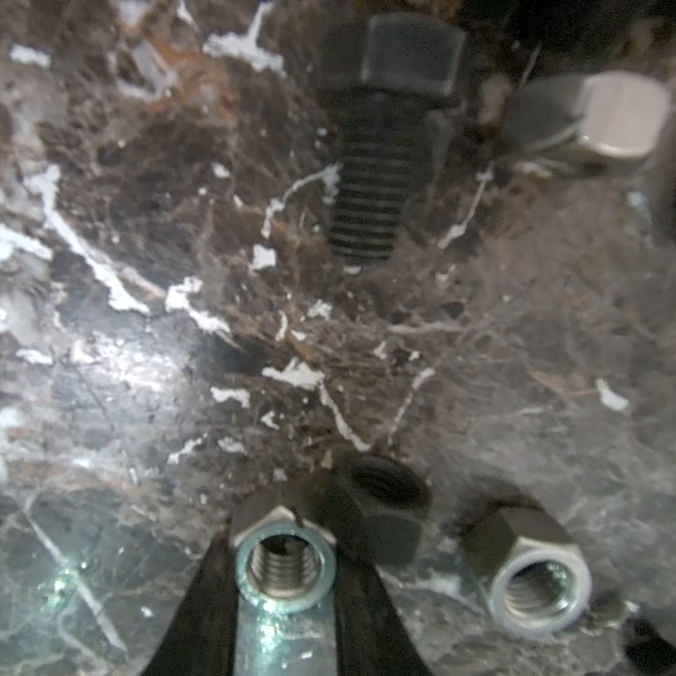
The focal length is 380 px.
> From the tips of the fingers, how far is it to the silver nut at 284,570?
Approximately 0.7 cm.
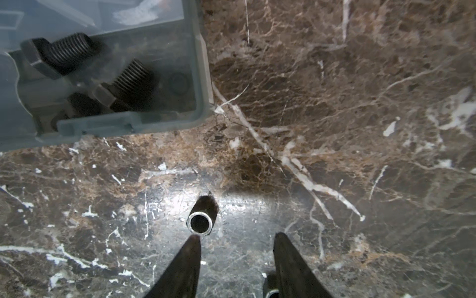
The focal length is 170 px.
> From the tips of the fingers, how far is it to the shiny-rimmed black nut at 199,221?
Approximately 4.9 cm.
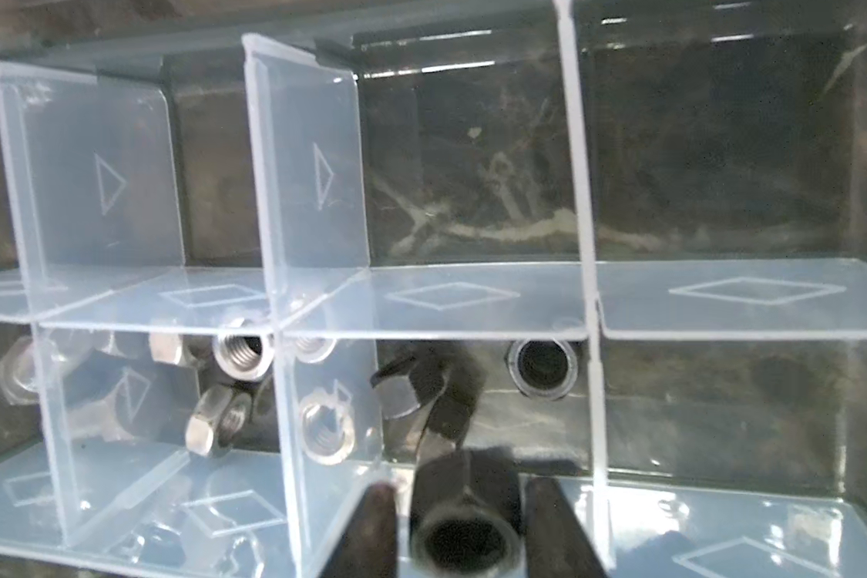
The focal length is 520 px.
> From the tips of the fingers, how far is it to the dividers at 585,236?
Approximately 5.3 cm.
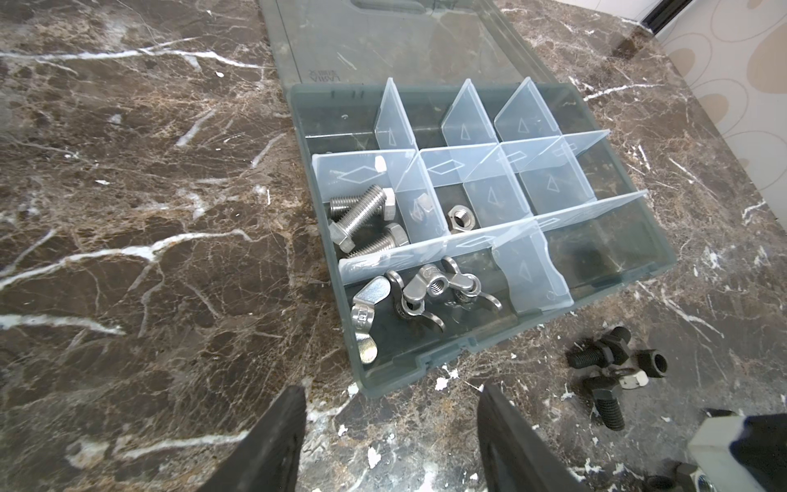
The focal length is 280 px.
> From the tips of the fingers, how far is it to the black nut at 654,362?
Approximately 29.9 cm.
